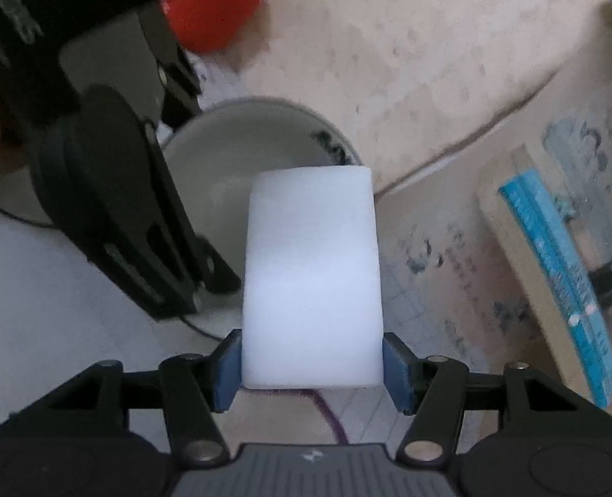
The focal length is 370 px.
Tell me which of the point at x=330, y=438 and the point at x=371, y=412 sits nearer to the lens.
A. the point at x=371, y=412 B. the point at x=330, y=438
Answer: B.
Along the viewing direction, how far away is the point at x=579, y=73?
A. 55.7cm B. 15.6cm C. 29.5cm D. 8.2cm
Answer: B.
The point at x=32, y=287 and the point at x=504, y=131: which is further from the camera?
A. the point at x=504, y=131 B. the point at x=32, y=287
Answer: A.
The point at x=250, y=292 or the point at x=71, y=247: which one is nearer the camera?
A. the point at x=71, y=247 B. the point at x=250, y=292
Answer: B.
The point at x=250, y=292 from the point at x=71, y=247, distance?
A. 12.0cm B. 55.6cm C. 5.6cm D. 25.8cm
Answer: A.
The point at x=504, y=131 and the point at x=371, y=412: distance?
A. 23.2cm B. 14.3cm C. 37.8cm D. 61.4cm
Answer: A.
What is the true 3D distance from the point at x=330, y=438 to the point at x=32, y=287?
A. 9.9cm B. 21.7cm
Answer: B.
